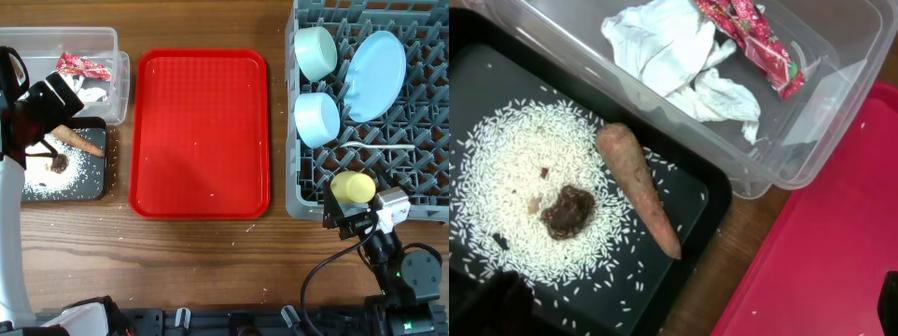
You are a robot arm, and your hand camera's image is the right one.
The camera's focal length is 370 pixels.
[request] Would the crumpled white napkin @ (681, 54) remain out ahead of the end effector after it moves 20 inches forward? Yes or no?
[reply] No
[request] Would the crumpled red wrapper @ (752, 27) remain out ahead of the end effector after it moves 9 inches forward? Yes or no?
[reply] Yes
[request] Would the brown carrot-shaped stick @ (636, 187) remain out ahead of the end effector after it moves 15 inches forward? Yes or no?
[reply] No
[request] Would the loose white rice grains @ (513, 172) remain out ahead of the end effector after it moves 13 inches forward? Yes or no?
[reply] No
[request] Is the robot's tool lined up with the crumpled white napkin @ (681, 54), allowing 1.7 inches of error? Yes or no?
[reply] Yes
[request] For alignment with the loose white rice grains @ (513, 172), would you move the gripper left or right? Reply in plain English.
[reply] The loose white rice grains @ (513, 172) is positioned to the gripper's left.
